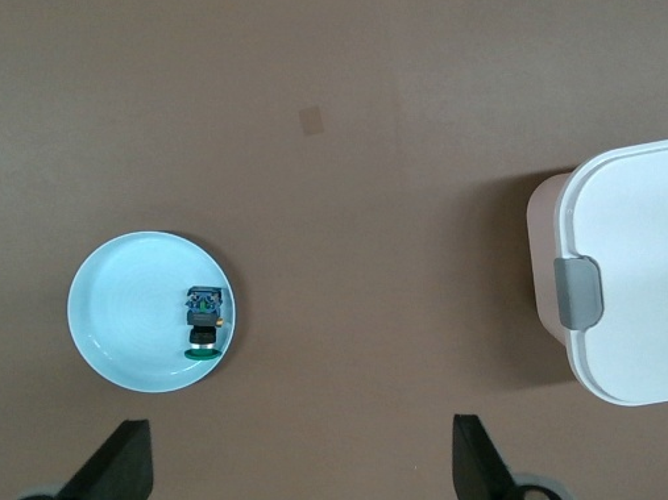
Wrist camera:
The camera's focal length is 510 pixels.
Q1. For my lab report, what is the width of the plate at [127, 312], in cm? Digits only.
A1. 19

